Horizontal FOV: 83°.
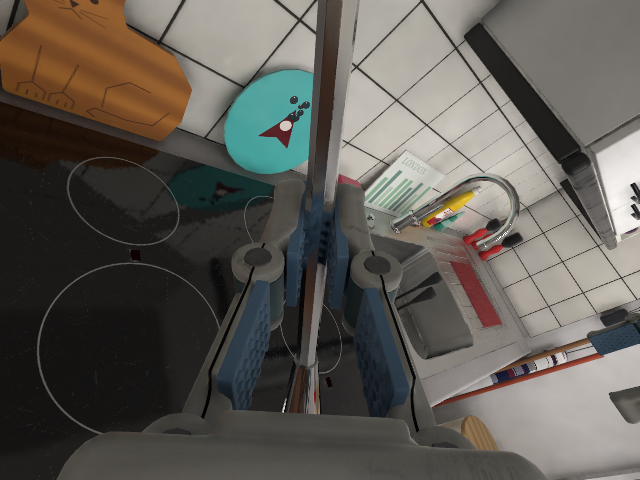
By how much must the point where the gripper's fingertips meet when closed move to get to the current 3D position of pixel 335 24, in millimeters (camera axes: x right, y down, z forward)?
(5, -46, -52)

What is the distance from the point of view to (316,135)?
102mm

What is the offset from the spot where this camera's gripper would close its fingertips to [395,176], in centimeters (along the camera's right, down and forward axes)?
(22.4, -18.3, 92.6)

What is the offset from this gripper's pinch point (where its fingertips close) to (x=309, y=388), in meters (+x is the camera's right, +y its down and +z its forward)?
(-0.004, 0.080, 0.047)

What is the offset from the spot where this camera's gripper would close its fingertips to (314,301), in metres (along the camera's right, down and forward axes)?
(-0.001, 0.029, 0.008)

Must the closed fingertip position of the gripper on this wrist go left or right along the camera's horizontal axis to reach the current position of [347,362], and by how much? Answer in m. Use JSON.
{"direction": "right", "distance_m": 0.052}

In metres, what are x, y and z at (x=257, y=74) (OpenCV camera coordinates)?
(-0.110, -0.292, 0.633)

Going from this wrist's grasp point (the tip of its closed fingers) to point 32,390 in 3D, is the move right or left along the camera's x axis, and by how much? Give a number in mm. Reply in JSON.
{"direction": "left", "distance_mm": 267}

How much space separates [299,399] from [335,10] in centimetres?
17.3

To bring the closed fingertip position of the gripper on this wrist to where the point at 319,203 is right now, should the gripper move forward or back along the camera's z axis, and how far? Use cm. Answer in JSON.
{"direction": "back", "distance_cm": 2.1}

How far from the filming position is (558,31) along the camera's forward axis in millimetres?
592

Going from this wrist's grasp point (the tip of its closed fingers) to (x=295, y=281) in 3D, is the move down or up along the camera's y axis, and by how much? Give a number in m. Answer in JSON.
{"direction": "down", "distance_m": 0.017}

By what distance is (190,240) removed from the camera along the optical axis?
0.557m

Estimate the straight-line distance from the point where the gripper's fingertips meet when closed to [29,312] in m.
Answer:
0.380

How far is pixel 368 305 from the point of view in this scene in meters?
0.093

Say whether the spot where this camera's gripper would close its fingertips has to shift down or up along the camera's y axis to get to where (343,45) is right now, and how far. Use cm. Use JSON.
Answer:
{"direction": "up", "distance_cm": 4.3}

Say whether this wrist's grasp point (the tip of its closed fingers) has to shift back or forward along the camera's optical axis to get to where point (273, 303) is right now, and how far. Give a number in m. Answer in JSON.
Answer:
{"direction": "back", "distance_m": 0.031}

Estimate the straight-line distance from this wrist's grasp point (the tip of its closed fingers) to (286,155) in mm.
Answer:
679
